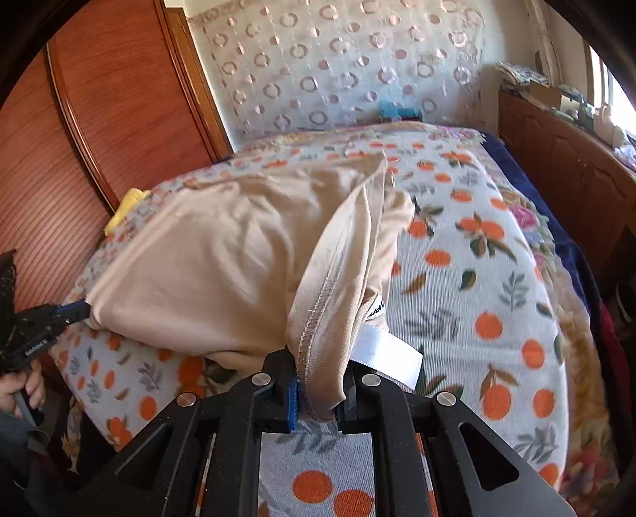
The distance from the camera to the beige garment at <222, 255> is 220 mm.
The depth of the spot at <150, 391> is 181 mm.
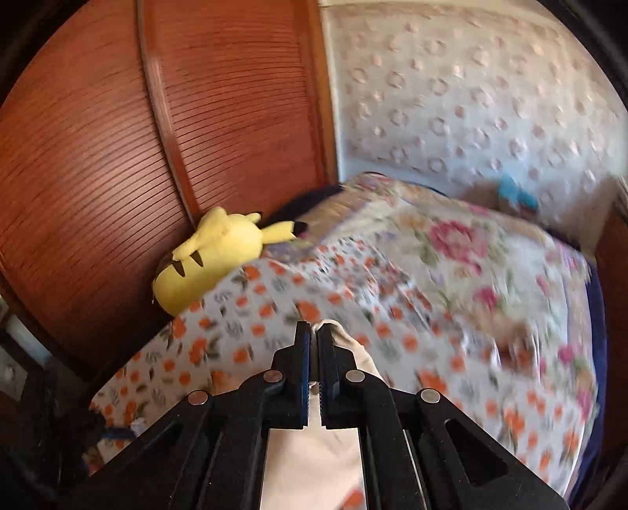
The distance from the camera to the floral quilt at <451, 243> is 830 mm.
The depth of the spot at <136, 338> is 689 mm.
